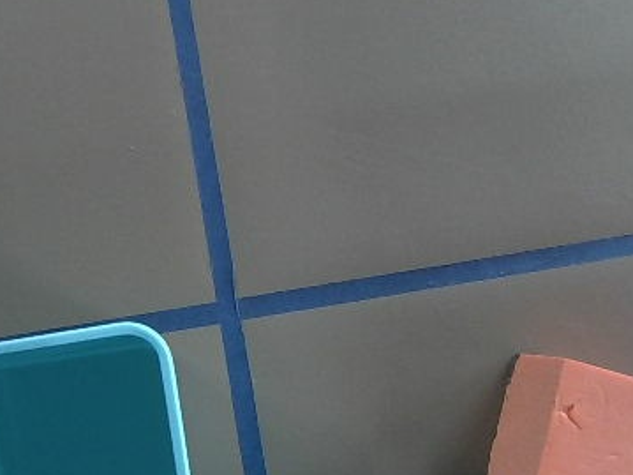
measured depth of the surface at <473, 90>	38.7 centimetres
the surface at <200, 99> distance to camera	37.3 centimetres
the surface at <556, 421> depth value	31.8 centimetres
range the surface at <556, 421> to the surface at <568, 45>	18.0 centimetres
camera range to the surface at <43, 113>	36.4 centimetres
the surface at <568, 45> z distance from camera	39.4 centimetres
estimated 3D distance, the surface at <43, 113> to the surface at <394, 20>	16.5 centimetres
